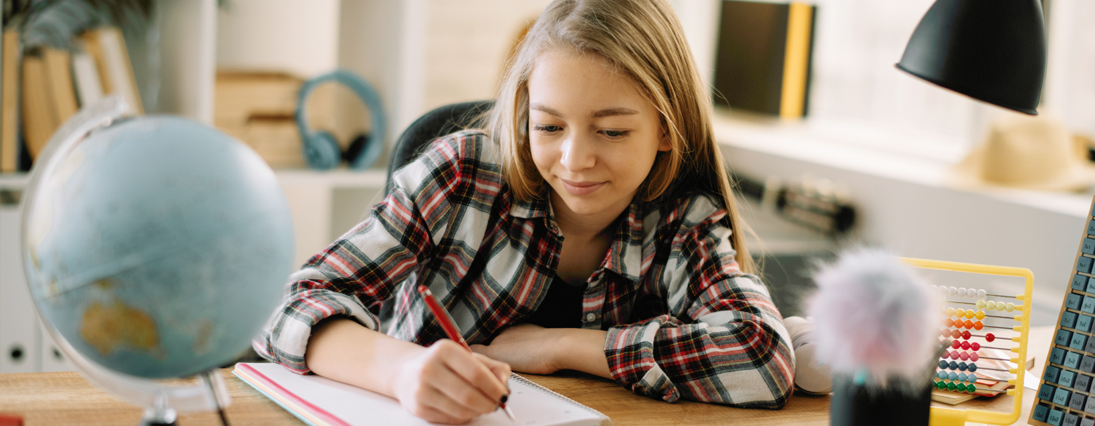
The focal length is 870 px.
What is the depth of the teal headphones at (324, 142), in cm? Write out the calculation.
Edge pixels: (335, 69), (335, 167)
Actual size: about 25.0 cm
Size in pixels = 167 - 69 = 98 px
Distance = focal length * actual size / size in pixels = 870 * 25.0 / 98 = 221.9 cm
